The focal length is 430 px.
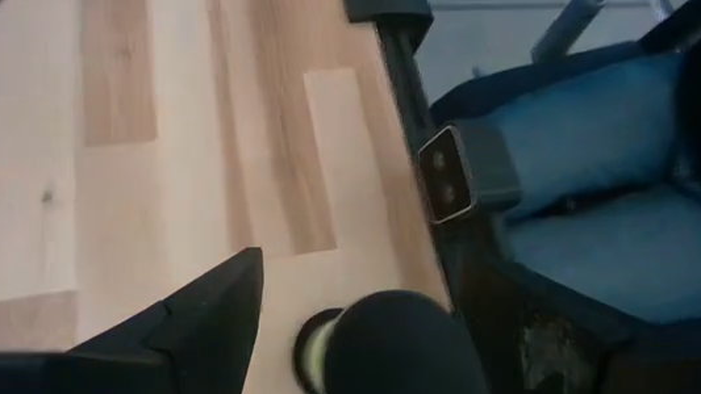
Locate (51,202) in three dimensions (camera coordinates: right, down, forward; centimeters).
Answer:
(-15.1, 0.3, 20.6)

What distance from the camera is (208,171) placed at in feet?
0.748

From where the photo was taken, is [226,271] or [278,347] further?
[278,347]

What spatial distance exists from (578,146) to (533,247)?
0.147 meters

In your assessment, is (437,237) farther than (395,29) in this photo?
No

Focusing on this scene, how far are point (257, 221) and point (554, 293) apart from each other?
0.559 ft

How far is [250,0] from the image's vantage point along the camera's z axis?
267mm

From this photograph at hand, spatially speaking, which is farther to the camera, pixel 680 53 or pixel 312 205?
pixel 680 53

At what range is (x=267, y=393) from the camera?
0.202 m

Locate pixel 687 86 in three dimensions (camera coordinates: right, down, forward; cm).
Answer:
(44.8, -14.9, 58.6)

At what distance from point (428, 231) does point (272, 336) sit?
102 mm

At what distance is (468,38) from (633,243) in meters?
0.985

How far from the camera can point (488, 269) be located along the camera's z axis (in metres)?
0.091

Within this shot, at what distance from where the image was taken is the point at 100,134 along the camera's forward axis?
221 mm

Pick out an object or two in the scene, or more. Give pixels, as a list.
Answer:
- small yellow-green disc [313,357]

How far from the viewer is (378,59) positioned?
27.3 cm

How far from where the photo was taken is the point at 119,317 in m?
0.197

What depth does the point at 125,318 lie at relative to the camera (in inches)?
7.80
